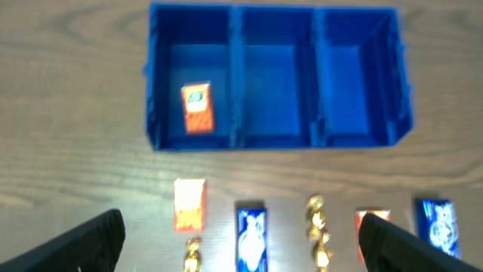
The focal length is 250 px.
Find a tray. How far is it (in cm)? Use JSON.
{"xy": [300, 64], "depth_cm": 33.8}
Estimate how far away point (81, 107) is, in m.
0.330
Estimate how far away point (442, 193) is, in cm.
34.2
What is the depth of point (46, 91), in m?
0.331
